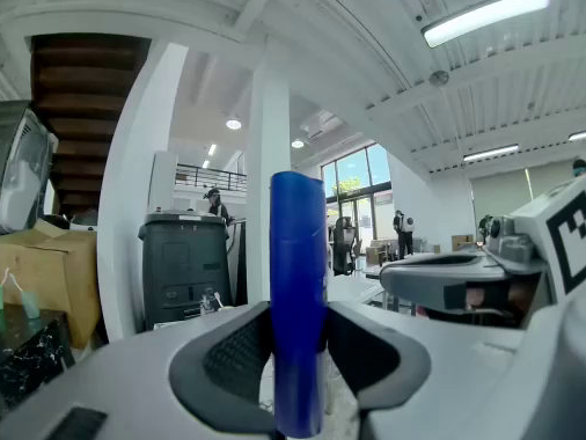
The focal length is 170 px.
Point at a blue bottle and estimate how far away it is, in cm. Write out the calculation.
Position in the image: (299, 305)
Edge pixels: (270, 305), (326, 305)
Apparent size = 326 - 270 = 56 px
True size ≈ 3.0 cm
Distance from the camera = focal length * true size / apparent size = 170 * 3.0 / 56 = 9.1 cm
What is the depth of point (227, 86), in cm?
381.3
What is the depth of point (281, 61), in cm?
120.1
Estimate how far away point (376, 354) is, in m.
0.06
